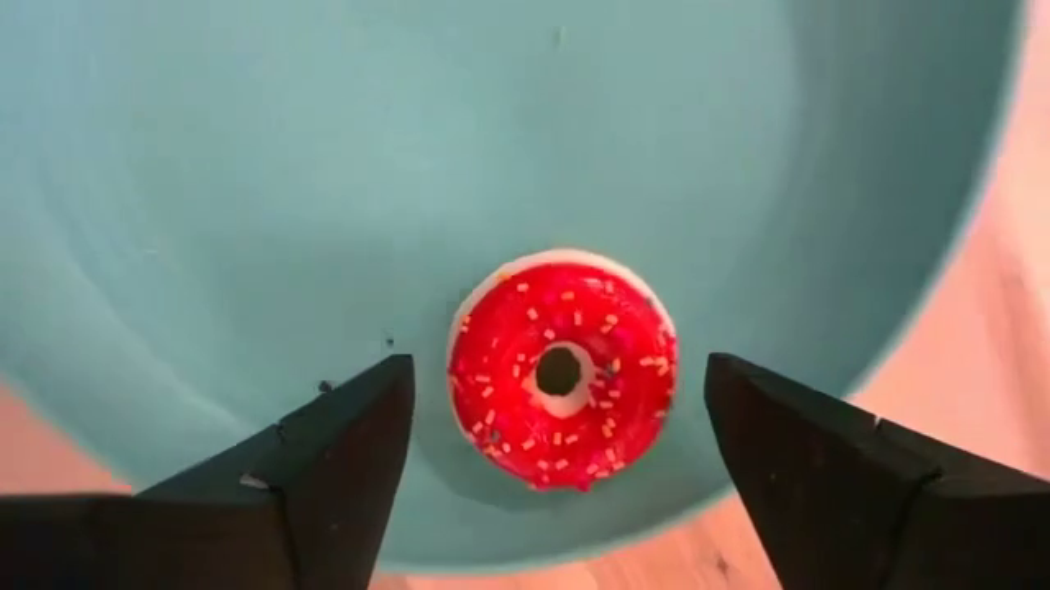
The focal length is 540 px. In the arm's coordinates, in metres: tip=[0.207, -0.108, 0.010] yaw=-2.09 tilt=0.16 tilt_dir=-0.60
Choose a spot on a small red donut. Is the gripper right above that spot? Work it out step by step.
Small red donut: at (561, 390)
Where the gripper would land: (573, 382)
Offset right in the picture ~ -0.002 m
Offset up in the picture ~ -0.002 m
Picture right, in the arm's axes = (cos(yaw), sin(yaw)) = (cos(-2.09), sin(-2.09)) = (-0.496, -0.868)
Picture up, in the arm's axes = (-sin(yaw), cos(yaw)) = (0.868, -0.496)
Move = offset right * picture right + offset up * picture up = -0.002 * (-0.496, -0.868) + (-0.002) * (0.868, -0.496) = (-0.001, 0.003) m
Target = tip + move = (0.207, -0.108) + (-0.001, 0.003) = (0.206, -0.105) m
Distance to move = sqrt((-0.001)**2 + 0.003**2) = 0.003 m
Lined up (within 0.02 m)? 0.003 < 0.02, so yes
